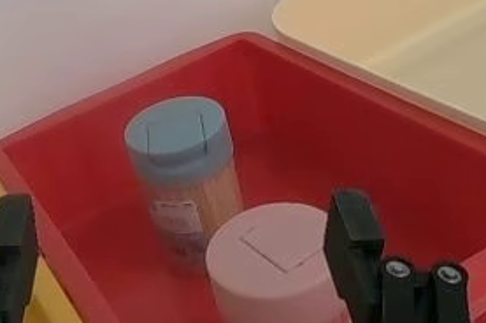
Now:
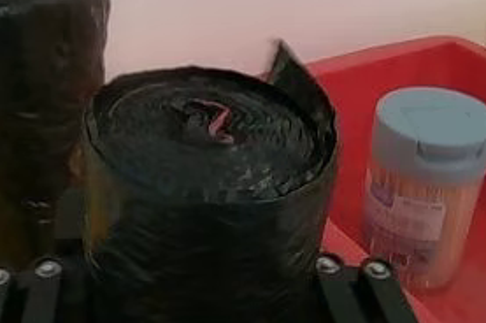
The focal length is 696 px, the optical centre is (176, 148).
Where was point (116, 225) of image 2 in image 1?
on the gripper
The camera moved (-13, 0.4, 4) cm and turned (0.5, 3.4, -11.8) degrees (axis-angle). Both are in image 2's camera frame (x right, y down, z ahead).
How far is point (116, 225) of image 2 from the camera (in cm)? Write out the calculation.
Match in image 1: it moves with the camera, so can't triangulate
Depth by eye: about 12.1 cm
